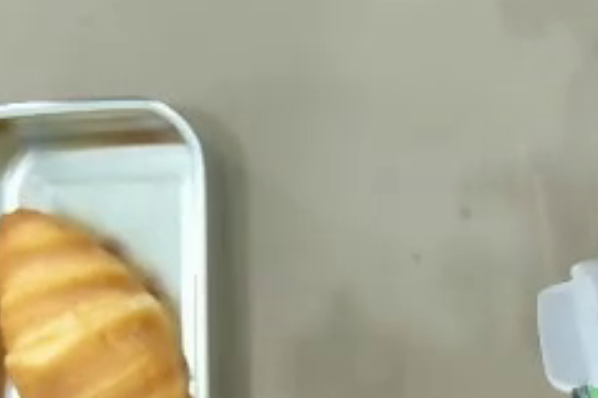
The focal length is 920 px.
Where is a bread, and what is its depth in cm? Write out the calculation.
Location: (92, 338)
Endpoints: (10, 378), (180, 353)
Apparent size = √((180 - 10)² + (378 - 353)²) = 172 px
Physical size ≈ 7.2 cm
Distance = focal length × physical size / apparent size = 920 × 7.2 / 172 = 38.5 cm
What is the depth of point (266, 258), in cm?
38.9
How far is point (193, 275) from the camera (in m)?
0.388
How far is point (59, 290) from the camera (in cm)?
36.5
